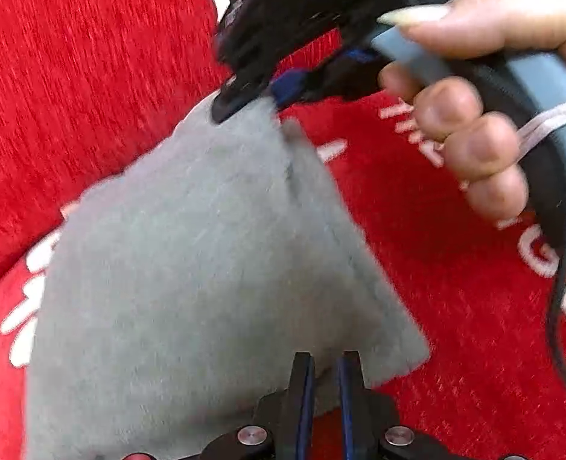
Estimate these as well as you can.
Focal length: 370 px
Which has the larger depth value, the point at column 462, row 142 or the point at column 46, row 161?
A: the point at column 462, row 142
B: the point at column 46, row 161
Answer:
B
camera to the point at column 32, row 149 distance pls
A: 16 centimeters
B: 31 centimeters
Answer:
B
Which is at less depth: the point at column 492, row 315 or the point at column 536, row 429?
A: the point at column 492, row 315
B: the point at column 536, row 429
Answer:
B
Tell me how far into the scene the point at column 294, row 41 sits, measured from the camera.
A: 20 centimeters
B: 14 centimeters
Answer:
B
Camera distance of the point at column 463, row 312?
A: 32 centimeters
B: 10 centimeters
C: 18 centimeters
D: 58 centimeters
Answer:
C
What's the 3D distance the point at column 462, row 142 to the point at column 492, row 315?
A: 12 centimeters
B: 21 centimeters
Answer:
A
